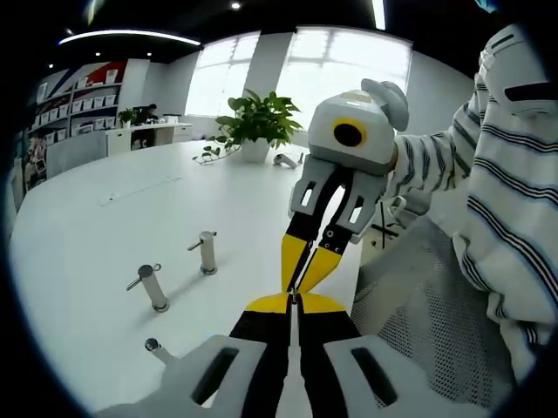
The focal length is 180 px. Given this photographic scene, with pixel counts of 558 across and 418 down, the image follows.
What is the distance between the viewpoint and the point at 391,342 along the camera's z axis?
0.518ft

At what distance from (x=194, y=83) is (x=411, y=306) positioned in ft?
14.924

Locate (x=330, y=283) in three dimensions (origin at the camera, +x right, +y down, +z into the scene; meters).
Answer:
(0.066, 0.118, 0.286)

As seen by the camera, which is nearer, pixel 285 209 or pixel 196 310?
pixel 196 310

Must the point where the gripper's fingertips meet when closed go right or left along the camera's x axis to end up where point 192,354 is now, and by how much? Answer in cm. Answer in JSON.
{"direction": "left", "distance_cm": 3.9}

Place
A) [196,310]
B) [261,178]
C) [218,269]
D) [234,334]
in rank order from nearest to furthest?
1. [234,334]
2. [196,310]
3. [218,269]
4. [261,178]

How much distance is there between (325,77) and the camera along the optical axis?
1993 millimetres

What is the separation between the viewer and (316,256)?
0.142m

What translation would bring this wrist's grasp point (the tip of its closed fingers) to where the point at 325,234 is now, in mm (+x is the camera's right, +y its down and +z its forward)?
(25, -40, 33)

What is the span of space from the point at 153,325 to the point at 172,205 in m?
0.303

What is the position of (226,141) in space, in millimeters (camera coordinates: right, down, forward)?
(-284, -310, 724)

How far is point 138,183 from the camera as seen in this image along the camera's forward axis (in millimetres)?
419

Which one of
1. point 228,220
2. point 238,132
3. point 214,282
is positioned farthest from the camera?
point 238,132

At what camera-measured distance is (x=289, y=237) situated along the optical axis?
5.98 inches

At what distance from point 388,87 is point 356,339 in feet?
0.584

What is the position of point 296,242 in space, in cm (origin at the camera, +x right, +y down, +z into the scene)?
(0.4, 2.4, 14.9)

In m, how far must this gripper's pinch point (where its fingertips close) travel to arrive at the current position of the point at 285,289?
0.025

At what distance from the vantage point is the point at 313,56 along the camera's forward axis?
75.16 inches

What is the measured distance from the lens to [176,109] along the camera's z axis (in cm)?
318.9

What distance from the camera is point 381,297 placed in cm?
23.6

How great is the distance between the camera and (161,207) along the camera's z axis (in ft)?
1.152

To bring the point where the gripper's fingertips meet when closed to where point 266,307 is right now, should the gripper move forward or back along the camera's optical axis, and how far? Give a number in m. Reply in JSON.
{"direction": "back", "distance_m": 0.027}

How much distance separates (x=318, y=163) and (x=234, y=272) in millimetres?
200

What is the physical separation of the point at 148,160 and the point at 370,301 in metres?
0.915

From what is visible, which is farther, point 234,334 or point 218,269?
point 218,269

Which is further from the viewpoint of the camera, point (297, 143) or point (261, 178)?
point (297, 143)

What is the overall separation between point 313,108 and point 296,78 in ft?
1.801
